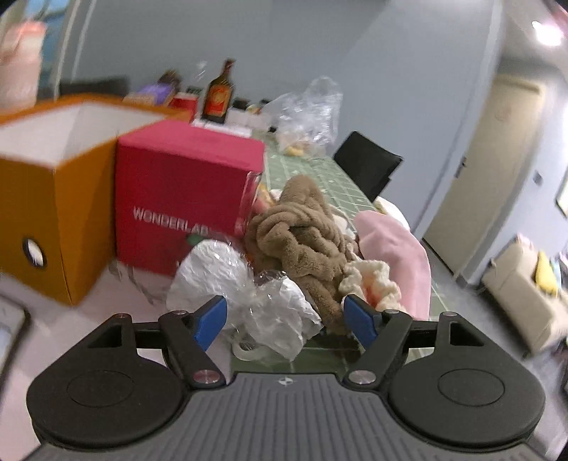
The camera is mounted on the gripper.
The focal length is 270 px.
Could you estimate how far the spot at <300, 298> is from the camera in metres?
0.160 metres.
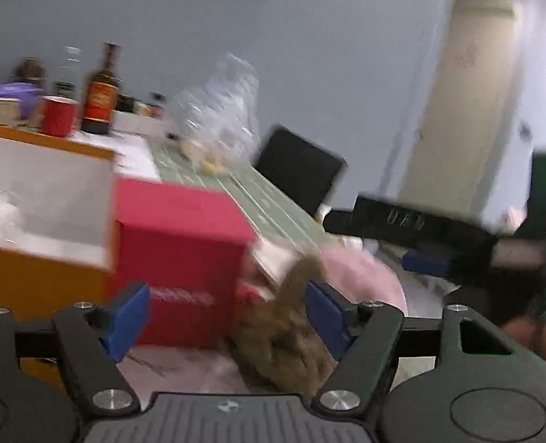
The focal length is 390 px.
Could you estimate how far the spot at <446, 75> is from the camera in metres?
2.621 metres.
